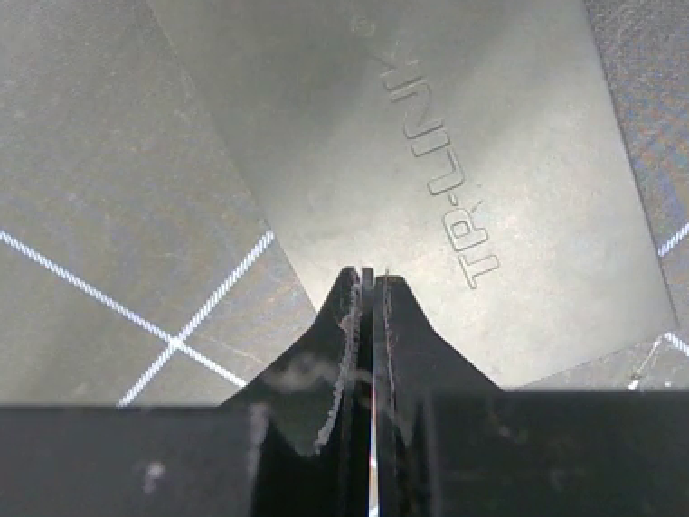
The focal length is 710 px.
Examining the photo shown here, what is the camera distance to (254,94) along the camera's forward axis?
0.593 feet

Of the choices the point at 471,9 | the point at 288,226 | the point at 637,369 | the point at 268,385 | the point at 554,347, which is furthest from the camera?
the point at 637,369

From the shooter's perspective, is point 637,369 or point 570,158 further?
point 637,369

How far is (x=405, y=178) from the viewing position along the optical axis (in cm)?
19.1

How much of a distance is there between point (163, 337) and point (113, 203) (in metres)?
0.051

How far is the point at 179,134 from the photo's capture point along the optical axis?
0.698ft

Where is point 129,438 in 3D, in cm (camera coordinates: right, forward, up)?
(-1.0, 3.4, -0.8)

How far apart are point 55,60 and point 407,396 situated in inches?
6.53

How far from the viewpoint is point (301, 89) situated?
18.0 cm

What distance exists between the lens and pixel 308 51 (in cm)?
17.5

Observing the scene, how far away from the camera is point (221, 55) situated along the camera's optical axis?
0.176m

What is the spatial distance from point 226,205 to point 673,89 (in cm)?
14.1

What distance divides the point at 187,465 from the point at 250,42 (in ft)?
0.511

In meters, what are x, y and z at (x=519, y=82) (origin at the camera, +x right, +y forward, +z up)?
(0.045, 0.179, 0.046)

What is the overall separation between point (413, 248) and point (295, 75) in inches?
2.32

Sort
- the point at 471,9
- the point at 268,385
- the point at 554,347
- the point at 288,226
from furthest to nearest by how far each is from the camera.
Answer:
the point at 554,347, the point at 288,226, the point at 471,9, the point at 268,385

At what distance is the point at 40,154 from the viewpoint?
0.708 ft

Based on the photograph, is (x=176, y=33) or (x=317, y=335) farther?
(x=176, y=33)

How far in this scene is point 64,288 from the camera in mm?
238

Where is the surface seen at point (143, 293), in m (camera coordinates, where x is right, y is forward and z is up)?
(-0.065, 0.239, -0.011)

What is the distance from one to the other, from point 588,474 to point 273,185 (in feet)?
0.545

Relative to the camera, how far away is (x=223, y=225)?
0.744ft

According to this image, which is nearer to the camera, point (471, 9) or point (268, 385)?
point (268, 385)
